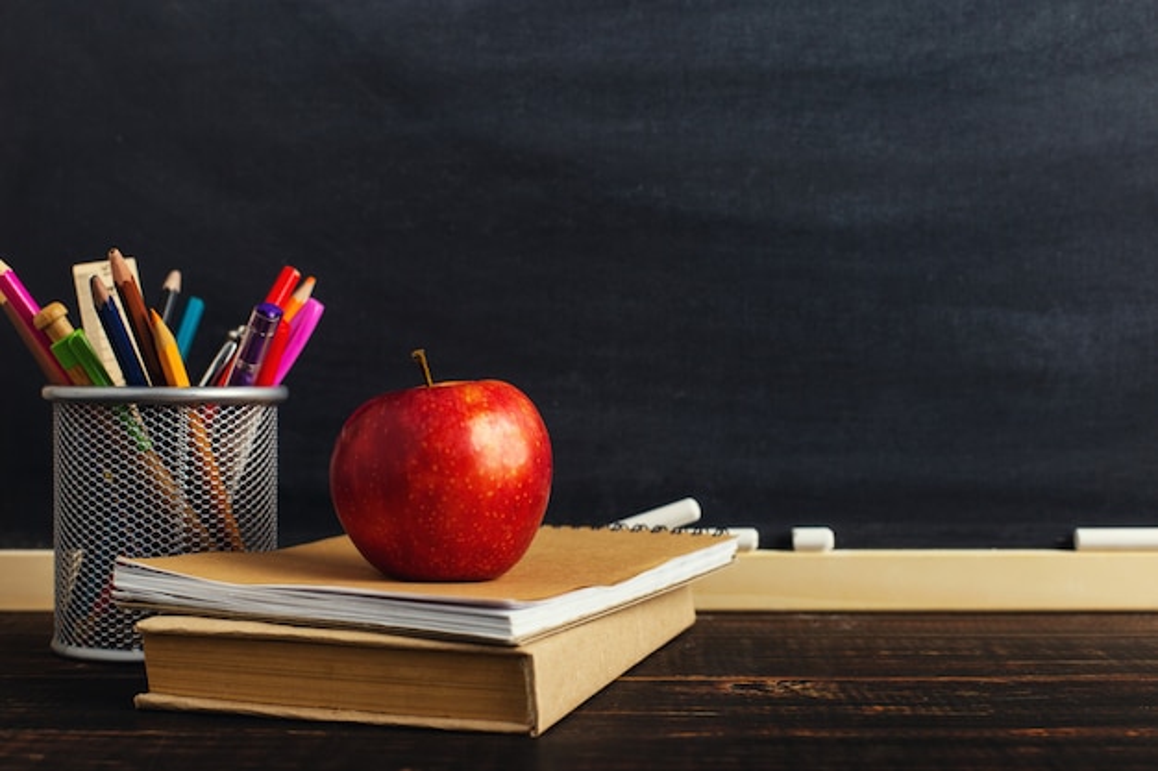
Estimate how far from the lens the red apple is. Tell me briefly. The red apple appears at a camera distance of 71.6 centimetres.
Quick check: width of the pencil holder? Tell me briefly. The width of the pencil holder is 10.5 centimetres.
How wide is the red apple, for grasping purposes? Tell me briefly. The red apple measures 7.9 centimetres across.
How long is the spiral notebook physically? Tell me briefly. Judging from the image, the spiral notebook is about 21.4 centimetres long.
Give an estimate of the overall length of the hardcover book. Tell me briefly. The real-world length of the hardcover book comes to approximately 18.4 centimetres.
